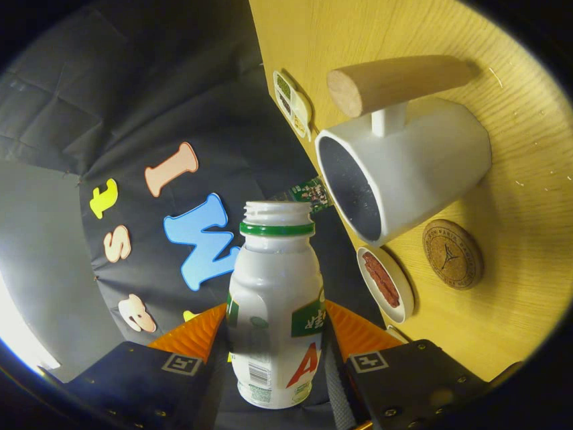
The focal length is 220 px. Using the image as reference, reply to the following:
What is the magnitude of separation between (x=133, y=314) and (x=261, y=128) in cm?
106.9

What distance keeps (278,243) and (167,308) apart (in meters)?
0.878

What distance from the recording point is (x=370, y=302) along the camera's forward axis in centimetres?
63.2

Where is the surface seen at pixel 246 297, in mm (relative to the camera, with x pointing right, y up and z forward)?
(-18, -45, 96)

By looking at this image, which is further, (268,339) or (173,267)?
(173,267)

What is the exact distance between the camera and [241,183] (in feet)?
2.419

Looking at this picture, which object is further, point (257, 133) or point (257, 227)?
point (257, 133)

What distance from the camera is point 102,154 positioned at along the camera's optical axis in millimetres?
762

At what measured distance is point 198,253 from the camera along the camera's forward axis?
0.727 m

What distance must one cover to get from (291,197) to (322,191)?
2.22 inches

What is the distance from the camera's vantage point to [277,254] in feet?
0.324

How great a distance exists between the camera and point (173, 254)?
0.734m

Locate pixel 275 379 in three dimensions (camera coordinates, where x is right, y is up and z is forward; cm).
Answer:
(-0.6, -10.9, 9.2)

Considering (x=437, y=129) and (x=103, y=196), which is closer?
(x=437, y=129)

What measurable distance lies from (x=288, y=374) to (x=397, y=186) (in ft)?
0.414

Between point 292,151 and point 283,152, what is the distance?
3.1cm

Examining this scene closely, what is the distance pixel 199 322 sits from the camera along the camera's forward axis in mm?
101

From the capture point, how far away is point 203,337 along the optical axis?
87 mm

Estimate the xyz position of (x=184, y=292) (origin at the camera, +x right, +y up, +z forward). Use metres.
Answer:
(-0.380, -0.335, 0.715)

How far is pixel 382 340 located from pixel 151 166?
94.4cm

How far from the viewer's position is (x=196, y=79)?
2.237 ft
